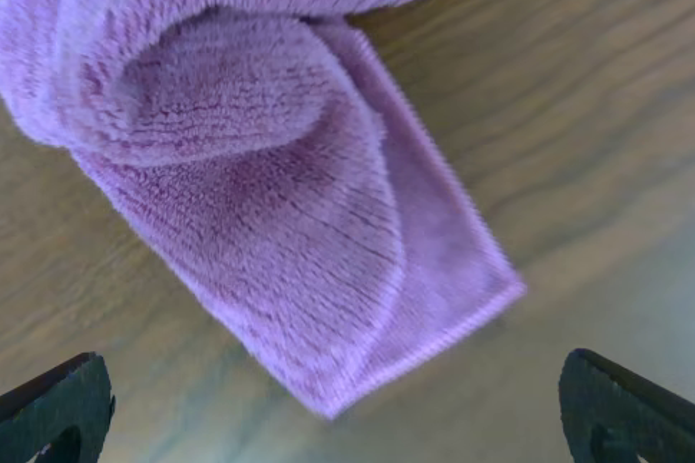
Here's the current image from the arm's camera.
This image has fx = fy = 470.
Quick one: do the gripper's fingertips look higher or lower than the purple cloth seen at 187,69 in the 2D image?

Lower.

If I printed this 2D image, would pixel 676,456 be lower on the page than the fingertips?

Yes.

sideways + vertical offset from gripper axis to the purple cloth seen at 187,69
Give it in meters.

0.045 m left, 0.053 m up.

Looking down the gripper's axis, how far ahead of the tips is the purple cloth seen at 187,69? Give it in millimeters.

80 mm.

